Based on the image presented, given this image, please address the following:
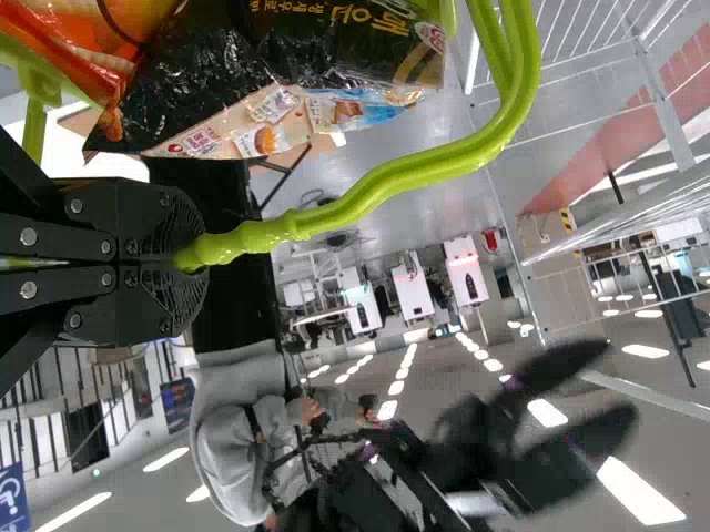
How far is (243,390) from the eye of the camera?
4.771ft

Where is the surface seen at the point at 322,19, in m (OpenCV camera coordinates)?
(-0.013, -0.101, 0.180)

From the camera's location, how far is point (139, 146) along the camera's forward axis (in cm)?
21.8

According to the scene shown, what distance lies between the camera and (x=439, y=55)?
0.610ft

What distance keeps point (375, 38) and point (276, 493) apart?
1464mm

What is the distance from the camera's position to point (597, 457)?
0.27 m

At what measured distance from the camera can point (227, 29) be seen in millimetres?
194

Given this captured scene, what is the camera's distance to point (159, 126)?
0.21m

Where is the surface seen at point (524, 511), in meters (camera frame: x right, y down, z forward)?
(0.107, 0.158, 0.273)

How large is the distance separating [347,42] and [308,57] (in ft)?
0.06

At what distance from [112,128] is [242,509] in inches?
56.34

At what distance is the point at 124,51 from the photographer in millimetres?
223

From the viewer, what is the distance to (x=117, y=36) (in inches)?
8.64

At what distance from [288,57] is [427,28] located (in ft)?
0.20

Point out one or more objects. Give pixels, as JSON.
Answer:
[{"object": "green basket handle", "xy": [377, 183]}]
